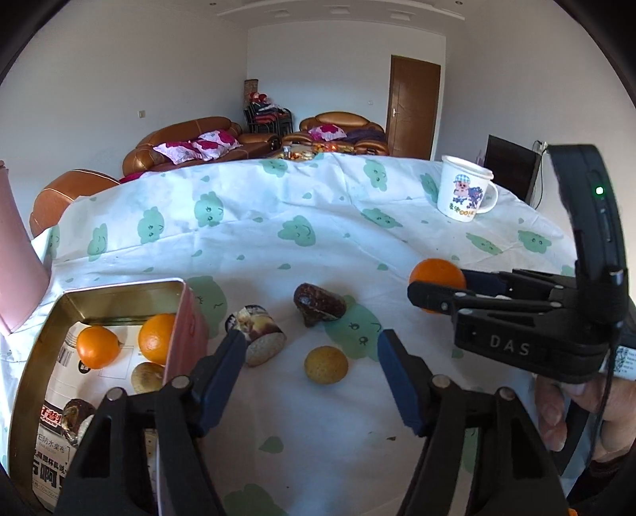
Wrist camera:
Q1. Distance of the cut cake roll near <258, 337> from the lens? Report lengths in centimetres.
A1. 14.0 cm

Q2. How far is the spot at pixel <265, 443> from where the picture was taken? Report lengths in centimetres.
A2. 11.4 cm

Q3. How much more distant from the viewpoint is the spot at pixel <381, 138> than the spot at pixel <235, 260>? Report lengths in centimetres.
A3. 284.3 cm

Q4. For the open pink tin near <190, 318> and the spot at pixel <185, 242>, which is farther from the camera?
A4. the spot at pixel <185, 242>

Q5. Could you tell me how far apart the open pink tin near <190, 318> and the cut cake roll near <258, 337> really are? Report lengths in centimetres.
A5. 4.8 cm

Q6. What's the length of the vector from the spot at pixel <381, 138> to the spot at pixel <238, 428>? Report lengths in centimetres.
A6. 376.7 cm

